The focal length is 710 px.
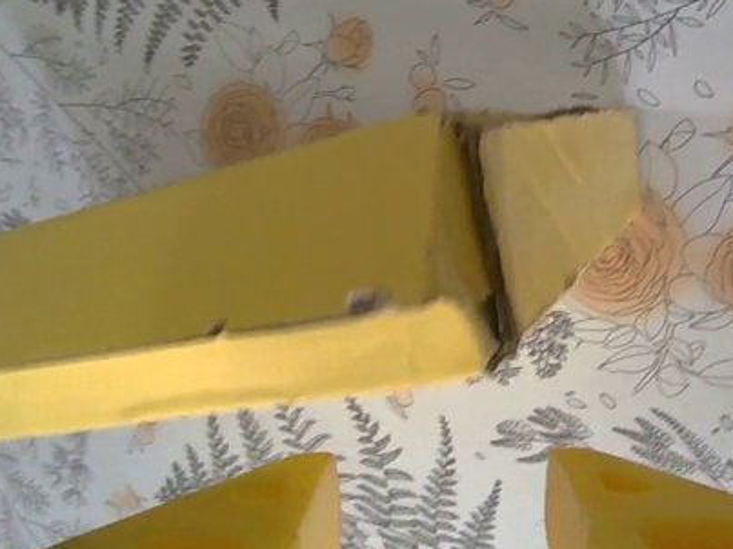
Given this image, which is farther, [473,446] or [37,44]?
[37,44]

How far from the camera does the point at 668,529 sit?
0.071 meters

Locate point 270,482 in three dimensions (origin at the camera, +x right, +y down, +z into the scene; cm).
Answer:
(-1.1, 2.4, 8.6)

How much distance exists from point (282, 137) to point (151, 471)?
0.160m

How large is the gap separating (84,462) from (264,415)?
11.0cm

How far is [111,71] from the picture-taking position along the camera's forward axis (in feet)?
1.005

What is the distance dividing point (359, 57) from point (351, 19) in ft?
0.045

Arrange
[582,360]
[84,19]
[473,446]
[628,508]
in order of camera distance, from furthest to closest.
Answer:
[84,19]
[473,446]
[582,360]
[628,508]

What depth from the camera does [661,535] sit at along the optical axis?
7.1 cm

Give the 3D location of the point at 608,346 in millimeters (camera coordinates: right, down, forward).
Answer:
(75, 22, 217)

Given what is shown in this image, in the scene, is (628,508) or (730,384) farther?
(730,384)

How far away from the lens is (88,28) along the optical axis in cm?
31.0

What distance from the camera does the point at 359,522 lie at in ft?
0.896

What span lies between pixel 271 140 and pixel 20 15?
0.501 feet

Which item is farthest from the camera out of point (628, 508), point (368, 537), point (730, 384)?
point (368, 537)

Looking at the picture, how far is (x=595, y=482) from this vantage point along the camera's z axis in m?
0.079

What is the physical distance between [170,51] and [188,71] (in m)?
0.013

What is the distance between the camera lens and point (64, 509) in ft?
1.171

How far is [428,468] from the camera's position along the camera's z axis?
255 millimetres

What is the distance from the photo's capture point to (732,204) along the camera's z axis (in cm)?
19.3

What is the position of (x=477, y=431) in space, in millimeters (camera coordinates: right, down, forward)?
(38, 53, 244)

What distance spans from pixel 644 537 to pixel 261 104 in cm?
23.0

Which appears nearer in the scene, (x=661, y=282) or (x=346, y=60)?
(x=661, y=282)
